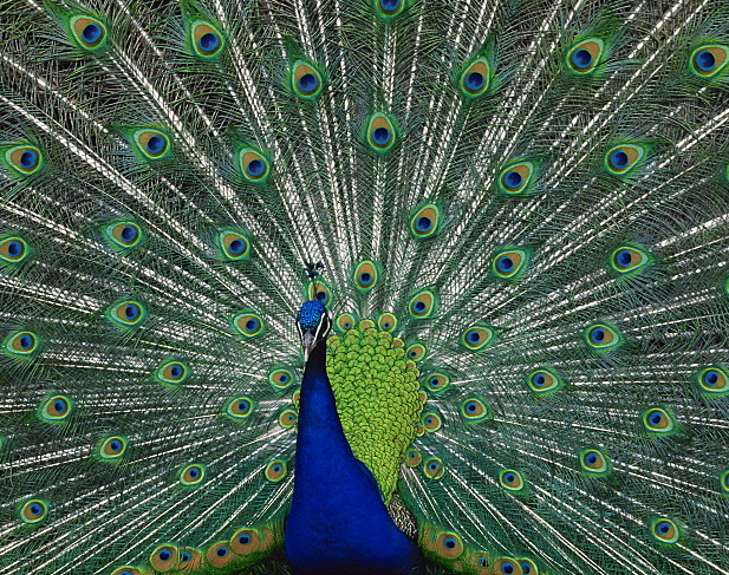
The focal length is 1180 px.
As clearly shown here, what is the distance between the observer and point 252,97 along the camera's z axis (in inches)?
143

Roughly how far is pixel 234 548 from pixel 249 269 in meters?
0.88

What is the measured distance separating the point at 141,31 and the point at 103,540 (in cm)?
157

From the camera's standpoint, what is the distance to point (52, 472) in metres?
3.65

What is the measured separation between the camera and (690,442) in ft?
11.4

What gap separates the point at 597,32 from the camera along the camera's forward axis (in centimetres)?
344

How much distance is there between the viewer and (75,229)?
143 inches

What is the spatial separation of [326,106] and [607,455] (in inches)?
53.7

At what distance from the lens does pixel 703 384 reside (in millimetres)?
3474

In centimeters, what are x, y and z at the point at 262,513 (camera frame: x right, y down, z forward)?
(-32, 72, 371)

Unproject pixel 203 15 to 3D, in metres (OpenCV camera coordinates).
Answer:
(-0.48, -0.81, 3.54)

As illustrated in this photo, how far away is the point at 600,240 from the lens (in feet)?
11.7

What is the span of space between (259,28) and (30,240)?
95cm

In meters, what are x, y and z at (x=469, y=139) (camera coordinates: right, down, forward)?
(0.32, -0.45, 3.62)

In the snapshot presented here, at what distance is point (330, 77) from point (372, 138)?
23cm

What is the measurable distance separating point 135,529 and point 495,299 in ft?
4.41

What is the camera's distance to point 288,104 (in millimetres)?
3644

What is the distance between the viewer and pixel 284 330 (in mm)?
3817
